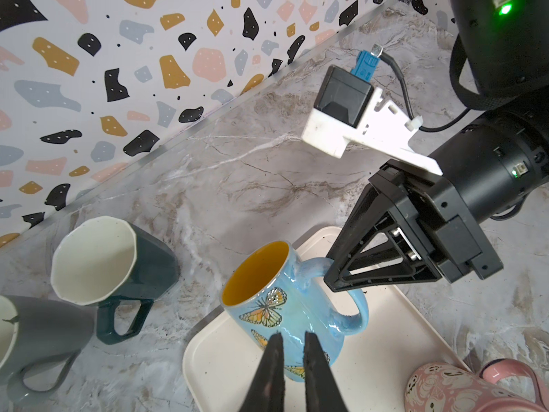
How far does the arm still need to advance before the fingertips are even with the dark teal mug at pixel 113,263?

To be level with the dark teal mug at pixel 113,263, the gripper must still advance 0.173 metres.

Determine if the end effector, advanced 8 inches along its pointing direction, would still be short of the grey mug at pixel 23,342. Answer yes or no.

no

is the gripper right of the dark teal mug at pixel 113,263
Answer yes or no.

yes

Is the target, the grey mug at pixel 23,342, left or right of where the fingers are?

The grey mug at pixel 23,342 lies to the gripper's left.

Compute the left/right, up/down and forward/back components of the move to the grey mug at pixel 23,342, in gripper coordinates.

The TCP reaches the grey mug at pixel 23,342 after a tool-frame translation of 0.261 metres to the left, 0.114 metres down and 0.091 metres forward.

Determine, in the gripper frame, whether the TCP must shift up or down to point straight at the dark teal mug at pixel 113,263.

For pointing at the dark teal mug at pixel 113,263, the required vertical shift in the tool frame is down.

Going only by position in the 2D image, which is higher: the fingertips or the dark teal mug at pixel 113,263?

The dark teal mug at pixel 113,263 is higher in the 2D image.

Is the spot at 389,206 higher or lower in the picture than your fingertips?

The spot at 389,206 is higher in the picture.

